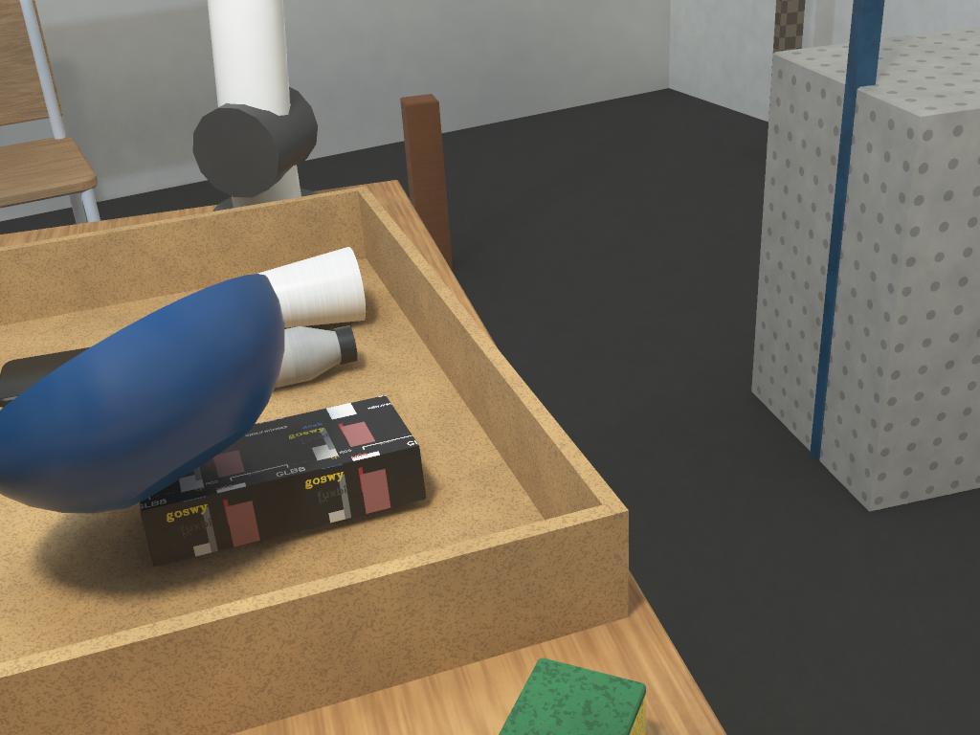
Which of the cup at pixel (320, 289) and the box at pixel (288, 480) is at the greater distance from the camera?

The cup.

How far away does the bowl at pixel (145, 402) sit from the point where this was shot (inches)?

22.1 in.

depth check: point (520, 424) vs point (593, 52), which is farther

Point (593, 52).

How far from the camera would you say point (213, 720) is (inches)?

22.0 in.

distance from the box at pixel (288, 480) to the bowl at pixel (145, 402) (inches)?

5.6 in.

